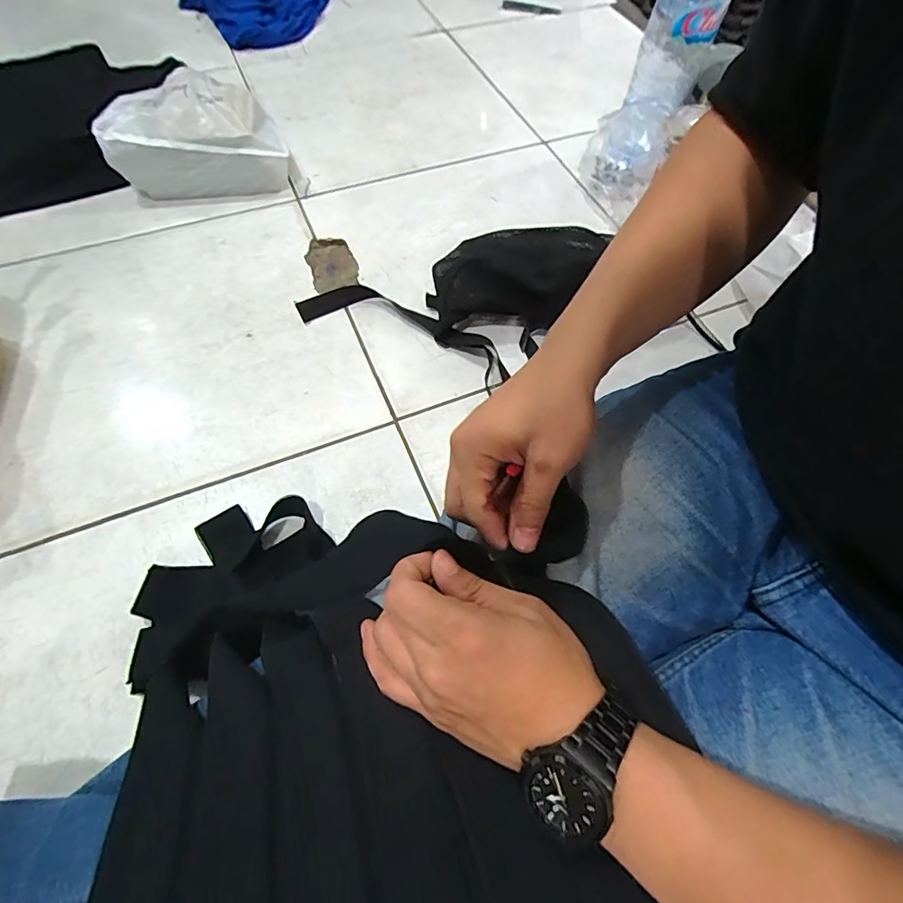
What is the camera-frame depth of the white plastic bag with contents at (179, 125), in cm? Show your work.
Edge pixels: (92, 133), (280, 134)
Actual size parallel to the image plane ≈ 25.1 cm
Apparent size = sqrt((280 - 92)^2 + (134 - 133)^2) = 188 px
Focal length ≈ 500 px
Depth = focal length * actual size / apparent size = 500 * 25.1 / 188 = 66.8 cm
